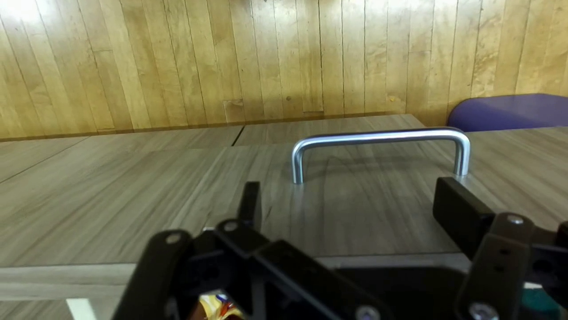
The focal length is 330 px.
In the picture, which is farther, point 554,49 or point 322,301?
point 554,49

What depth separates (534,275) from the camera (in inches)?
4.51

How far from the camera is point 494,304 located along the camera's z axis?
0.07 m

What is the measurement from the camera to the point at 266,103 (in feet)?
3.11

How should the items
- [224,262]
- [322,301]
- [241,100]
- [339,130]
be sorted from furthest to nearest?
[241,100]
[339,130]
[224,262]
[322,301]

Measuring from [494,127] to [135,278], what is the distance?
829 millimetres

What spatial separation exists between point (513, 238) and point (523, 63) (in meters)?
1.01

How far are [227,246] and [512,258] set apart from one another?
0.275ft

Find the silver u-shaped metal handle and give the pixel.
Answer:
(381, 137)

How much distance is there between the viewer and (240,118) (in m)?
0.97

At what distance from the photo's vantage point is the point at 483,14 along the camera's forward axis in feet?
2.79

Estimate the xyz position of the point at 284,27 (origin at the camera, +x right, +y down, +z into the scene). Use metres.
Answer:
(-0.005, -0.357, 0.879)

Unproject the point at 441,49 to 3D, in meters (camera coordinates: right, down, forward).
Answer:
(0.418, -0.300, 0.880)

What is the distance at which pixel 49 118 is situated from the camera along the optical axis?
0.99m

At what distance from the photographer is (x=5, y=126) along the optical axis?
3.328ft

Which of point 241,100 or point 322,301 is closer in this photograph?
point 322,301

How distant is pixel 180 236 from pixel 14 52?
116.4cm

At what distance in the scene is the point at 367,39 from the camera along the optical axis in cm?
87.9
